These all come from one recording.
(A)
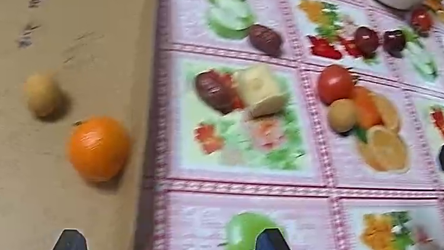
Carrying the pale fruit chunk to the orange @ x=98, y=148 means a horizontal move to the left in the frame.
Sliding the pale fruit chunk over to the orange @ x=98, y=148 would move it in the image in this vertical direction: down.
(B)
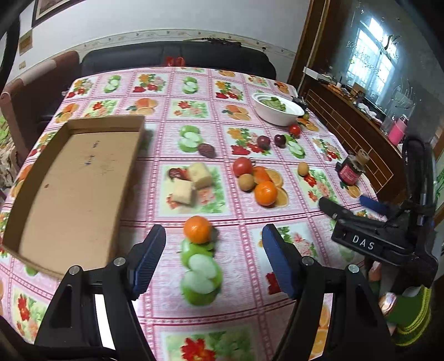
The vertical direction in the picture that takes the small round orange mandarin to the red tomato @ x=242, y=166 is up.
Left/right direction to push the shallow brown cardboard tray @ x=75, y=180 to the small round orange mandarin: right.
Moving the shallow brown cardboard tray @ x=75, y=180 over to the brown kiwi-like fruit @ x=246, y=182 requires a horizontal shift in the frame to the right.
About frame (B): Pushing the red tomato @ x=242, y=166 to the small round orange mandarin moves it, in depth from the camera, closer
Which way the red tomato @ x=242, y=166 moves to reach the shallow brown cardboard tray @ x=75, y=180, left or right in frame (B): left.
